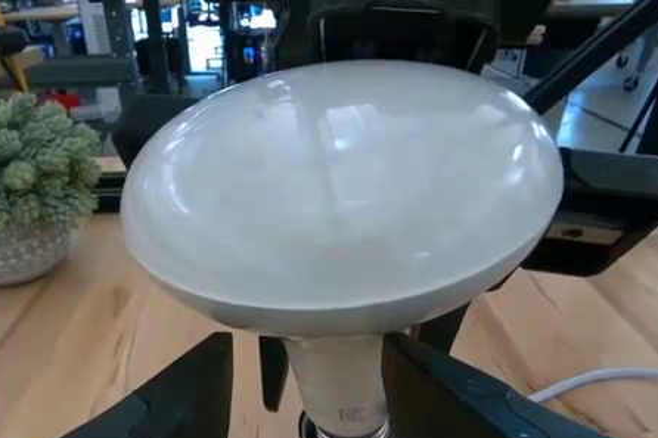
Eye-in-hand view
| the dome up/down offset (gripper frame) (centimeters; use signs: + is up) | 4 |
